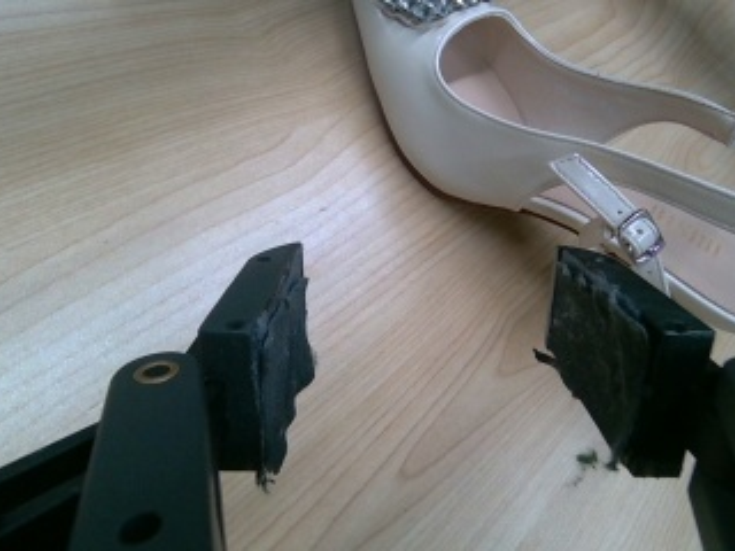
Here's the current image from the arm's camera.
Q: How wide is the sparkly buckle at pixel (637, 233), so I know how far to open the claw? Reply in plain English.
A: The real width of the sparkly buckle at pixel (637, 233) is roughly 1.2 centimeters.
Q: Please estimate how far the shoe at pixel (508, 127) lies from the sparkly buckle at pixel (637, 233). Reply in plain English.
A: The straight-line distance between the shoe at pixel (508, 127) and the sparkly buckle at pixel (637, 233) is 5.9 centimeters.
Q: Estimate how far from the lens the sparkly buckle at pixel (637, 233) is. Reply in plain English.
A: The scene depth at the sparkly buckle at pixel (637, 233) is 15.4 centimeters.
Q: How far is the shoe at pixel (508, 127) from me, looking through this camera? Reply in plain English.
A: The photo places the shoe at pixel (508, 127) at a depth of 18.1 centimeters.
